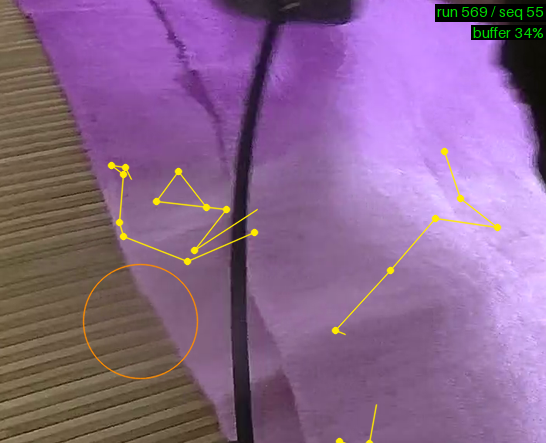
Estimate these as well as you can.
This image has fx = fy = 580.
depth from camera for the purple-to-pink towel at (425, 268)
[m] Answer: Somewhere near 0.223 m.
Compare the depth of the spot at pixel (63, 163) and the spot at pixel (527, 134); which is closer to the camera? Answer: The spot at pixel (63, 163), by the look of it.
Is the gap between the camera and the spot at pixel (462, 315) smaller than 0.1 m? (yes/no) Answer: No
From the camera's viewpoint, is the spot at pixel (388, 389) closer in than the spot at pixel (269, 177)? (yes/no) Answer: Yes
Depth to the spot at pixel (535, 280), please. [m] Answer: The camera is 0.238 m from the spot at pixel (535, 280).
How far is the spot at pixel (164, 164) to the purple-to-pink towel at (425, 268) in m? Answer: I get 0.111 m.
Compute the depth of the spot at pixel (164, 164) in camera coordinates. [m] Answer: 0.226 m or so.
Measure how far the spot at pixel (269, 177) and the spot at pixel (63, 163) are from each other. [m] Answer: It's about 0.082 m.
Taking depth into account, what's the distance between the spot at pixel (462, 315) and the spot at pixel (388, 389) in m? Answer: approx 0.049 m
